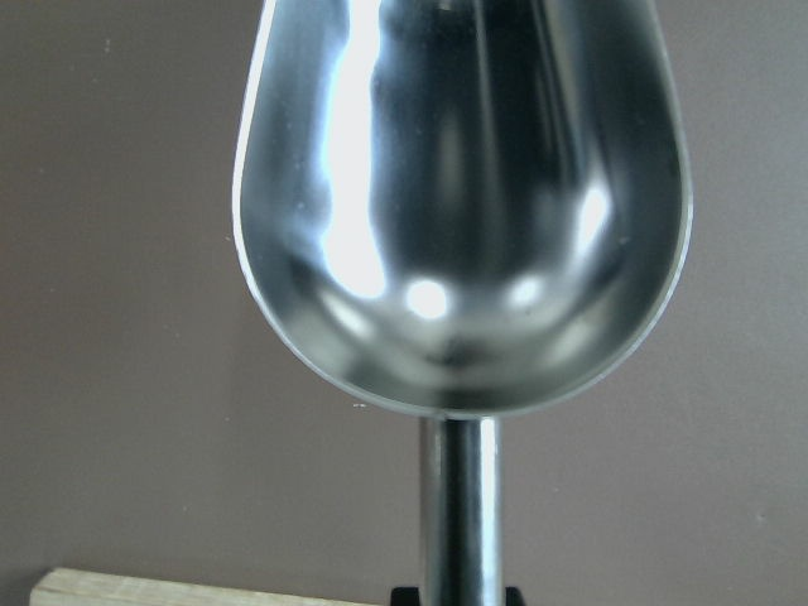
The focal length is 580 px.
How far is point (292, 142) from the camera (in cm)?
13.5
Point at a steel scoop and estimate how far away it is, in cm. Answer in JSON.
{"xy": [461, 190], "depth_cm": 14.0}
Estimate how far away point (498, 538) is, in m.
0.12
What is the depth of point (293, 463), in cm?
29.4
